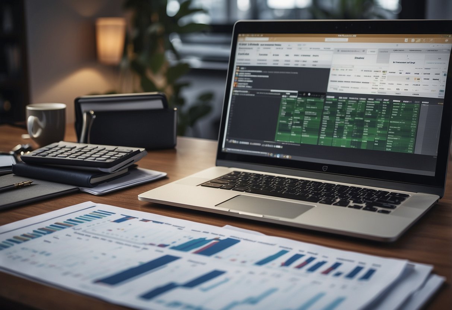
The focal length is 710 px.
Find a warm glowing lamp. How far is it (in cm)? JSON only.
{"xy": [110, 39], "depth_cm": 308.9}
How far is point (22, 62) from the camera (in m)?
2.90
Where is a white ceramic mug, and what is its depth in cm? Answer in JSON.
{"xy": [46, 122], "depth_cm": 133.0}
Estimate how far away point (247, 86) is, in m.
1.15
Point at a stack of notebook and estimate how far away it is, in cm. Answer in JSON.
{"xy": [68, 174], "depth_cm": 107.1}
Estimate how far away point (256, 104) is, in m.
1.14
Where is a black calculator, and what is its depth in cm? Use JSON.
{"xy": [85, 156], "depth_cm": 108.5}
